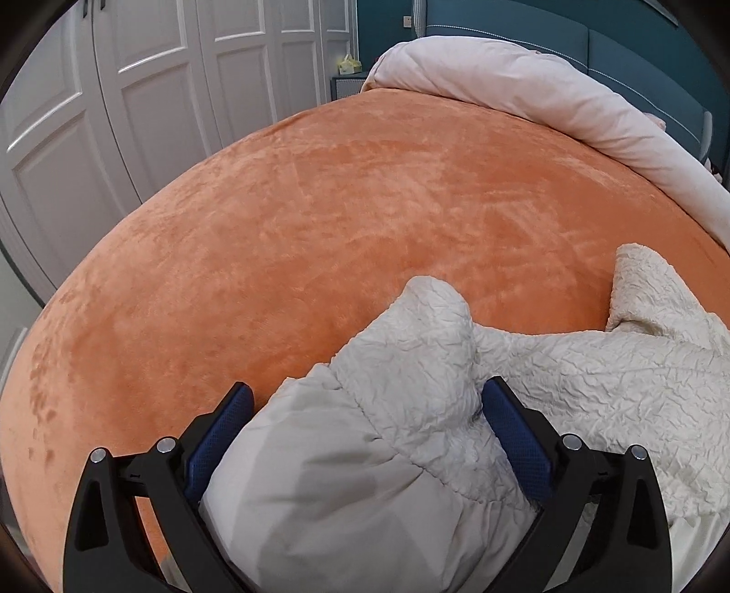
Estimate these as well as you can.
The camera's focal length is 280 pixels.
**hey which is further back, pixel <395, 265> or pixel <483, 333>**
Pixel <395, 265>

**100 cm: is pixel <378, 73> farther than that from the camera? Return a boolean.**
False

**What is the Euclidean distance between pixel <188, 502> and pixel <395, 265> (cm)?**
About 15.6 cm

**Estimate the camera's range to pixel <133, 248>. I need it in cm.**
About 18.8 cm

